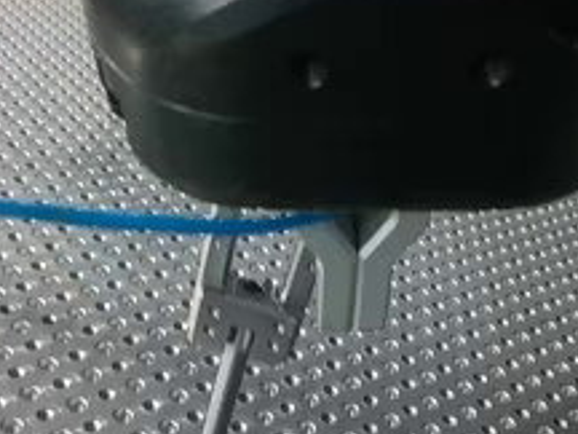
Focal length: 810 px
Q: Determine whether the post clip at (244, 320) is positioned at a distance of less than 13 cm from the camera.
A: no
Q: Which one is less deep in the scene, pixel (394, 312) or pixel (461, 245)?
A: pixel (394, 312)
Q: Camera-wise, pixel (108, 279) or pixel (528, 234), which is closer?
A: pixel (108, 279)
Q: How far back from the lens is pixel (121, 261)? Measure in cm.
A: 44.3 cm
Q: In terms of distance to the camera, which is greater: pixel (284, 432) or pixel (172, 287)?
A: pixel (172, 287)
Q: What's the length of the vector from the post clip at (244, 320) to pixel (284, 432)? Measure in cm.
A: 14.4 cm
